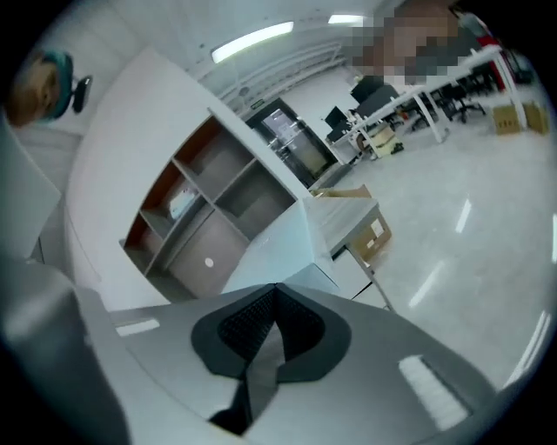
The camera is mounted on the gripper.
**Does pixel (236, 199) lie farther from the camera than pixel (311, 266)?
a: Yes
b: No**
a

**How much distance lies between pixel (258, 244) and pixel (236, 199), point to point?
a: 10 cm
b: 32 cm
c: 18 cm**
b

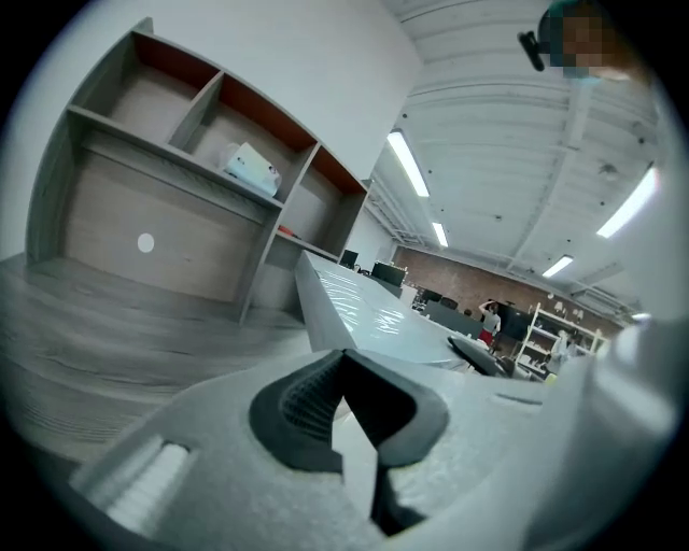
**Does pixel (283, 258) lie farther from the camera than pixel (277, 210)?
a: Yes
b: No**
a

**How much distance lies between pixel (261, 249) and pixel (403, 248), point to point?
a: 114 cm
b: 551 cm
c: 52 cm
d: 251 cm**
b

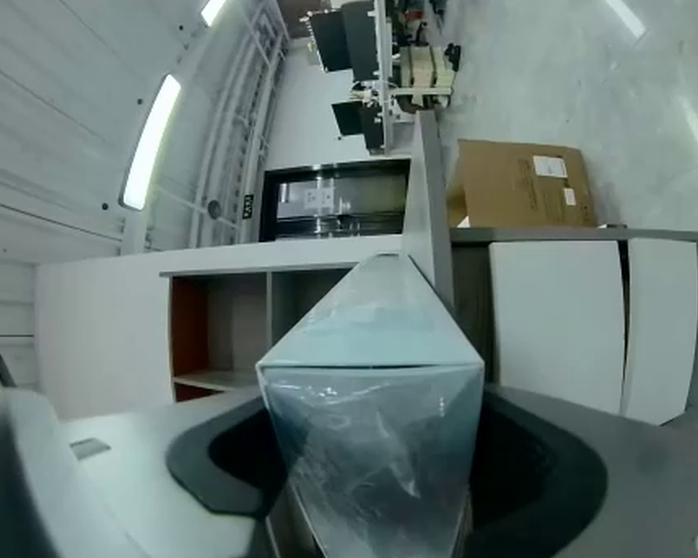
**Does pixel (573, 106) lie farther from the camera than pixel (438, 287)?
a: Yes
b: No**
a

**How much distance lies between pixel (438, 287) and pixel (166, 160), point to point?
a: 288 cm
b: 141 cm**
a

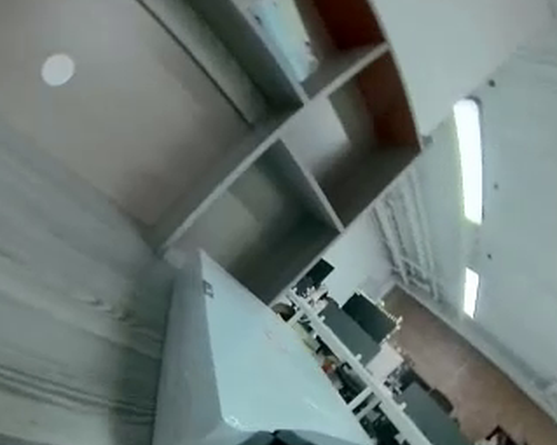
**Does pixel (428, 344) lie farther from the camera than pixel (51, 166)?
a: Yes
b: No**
a

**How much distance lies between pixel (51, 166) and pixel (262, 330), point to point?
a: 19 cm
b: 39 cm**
b

